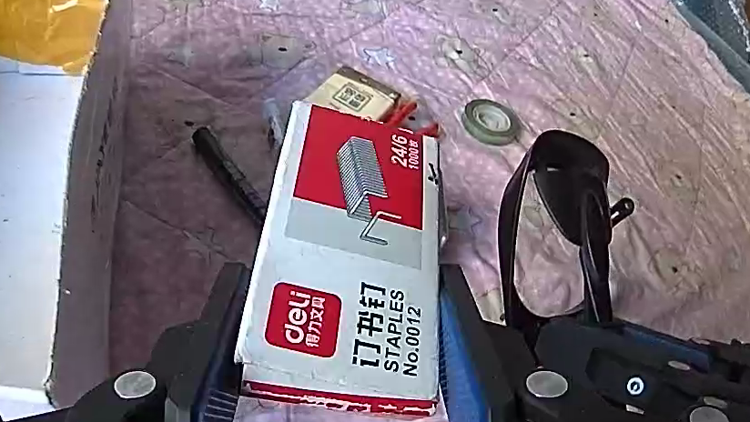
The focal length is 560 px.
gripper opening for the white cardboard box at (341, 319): 37 millimetres
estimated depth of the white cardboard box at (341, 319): 99 millimetres
